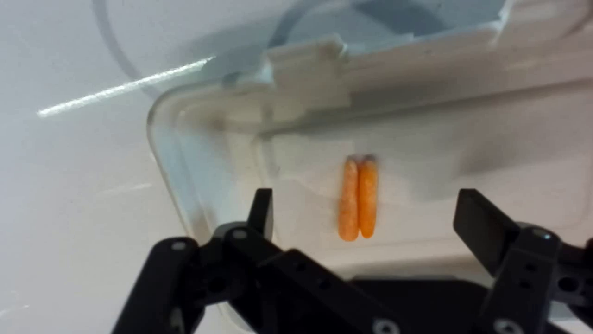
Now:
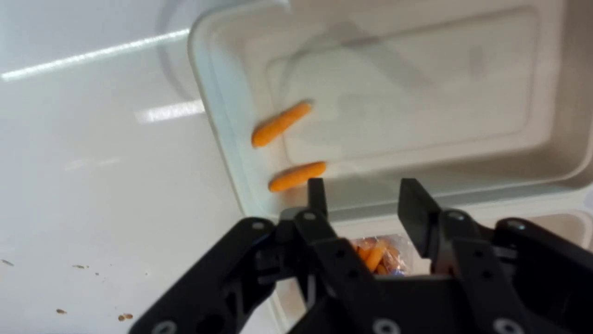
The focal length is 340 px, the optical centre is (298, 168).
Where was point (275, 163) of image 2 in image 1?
hidden
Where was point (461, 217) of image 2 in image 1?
on the gripper
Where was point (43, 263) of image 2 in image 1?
out of view
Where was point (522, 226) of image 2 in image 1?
on the gripper
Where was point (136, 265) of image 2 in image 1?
out of view
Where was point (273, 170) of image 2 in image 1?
hidden
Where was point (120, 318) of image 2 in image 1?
out of view
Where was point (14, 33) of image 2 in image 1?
out of view
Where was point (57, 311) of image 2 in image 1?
out of view
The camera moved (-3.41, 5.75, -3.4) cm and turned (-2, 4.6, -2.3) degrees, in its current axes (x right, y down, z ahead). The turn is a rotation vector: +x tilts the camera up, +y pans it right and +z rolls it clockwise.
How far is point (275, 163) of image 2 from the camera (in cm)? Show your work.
Same point in image 1: hidden, so can't triangulate
Depth by eye ≈ 24.8 cm
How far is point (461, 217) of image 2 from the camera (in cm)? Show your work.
Same point in image 1: it moves with the camera, so can't triangulate
Depth by eye ≈ 12.5 cm
